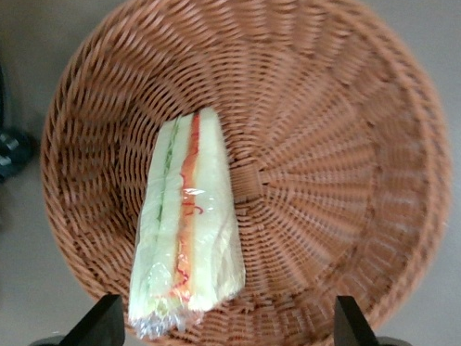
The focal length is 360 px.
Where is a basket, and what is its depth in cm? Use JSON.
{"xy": [330, 171], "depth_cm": 28.8}
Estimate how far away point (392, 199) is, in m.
0.276
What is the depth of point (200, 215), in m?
0.221
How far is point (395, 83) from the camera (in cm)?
24.2
